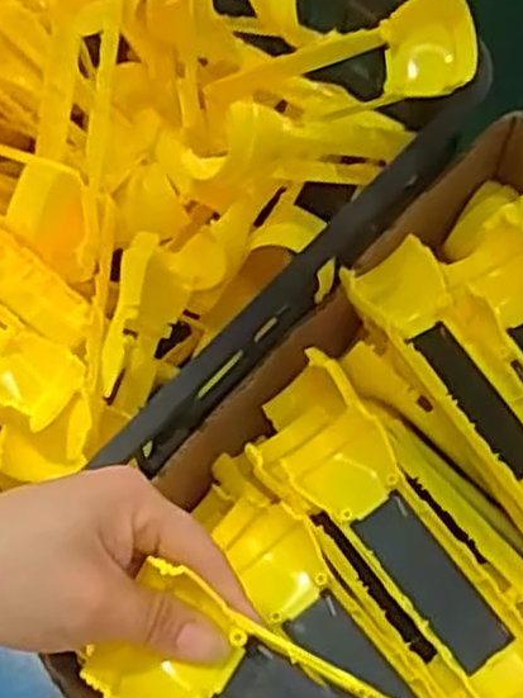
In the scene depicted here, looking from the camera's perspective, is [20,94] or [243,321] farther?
[20,94]

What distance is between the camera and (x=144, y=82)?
60.5 cm

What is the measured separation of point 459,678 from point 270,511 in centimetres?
12.5

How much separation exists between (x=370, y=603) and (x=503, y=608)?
0.065 metres

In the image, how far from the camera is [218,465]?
49.7 centimetres

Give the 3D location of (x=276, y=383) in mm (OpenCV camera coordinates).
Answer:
(8, 20, 508)

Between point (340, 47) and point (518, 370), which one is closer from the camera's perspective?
point (518, 370)

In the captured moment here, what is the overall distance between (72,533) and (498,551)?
0.236 meters

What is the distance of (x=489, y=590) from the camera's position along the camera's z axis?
1.436 feet

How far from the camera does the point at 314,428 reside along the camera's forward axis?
477mm

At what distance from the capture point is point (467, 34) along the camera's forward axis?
513 millimetres

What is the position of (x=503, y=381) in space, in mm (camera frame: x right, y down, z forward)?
(127, 18, 484)

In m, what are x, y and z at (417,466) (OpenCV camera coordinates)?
(0.080, 0.061, 0.467)

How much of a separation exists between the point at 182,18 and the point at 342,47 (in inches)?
4.37

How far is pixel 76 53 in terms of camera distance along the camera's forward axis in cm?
53.6

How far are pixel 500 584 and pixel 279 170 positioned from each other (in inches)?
9.82

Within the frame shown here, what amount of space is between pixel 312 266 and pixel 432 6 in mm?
155

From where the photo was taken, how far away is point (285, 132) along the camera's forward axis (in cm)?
49.5

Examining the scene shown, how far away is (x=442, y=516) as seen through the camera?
0.452m

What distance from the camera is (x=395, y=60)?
20.98 inches
